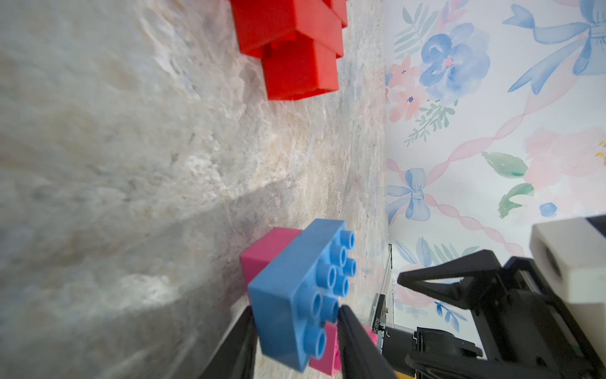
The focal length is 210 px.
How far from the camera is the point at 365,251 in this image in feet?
1.065

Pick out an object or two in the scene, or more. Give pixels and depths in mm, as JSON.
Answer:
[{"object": "pink brick", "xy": [267, 250], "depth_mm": 98}, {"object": "blue brick", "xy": [295, 289], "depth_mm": 72}]

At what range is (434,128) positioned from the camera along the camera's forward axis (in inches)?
20.65

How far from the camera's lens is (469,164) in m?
0.510

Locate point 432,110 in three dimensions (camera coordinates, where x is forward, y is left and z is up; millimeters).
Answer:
(518, -329, 189)

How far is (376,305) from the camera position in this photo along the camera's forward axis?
0.418 metres

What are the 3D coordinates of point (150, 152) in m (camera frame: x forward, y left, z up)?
(0.065, 0.046, 0.012)

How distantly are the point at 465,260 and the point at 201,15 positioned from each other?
243 millimetres

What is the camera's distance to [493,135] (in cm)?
48.0

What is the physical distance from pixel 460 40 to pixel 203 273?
25.86 inches

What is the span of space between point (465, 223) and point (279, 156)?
1.992 feet

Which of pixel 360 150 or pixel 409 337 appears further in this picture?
pixel 409 337

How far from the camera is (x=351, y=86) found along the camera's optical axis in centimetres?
25.7

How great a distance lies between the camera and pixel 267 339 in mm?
80

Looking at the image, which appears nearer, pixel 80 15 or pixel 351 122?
pixel 80 15

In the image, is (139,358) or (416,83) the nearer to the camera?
(139,358)

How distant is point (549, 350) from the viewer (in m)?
0.133

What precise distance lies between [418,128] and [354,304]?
1.498ft
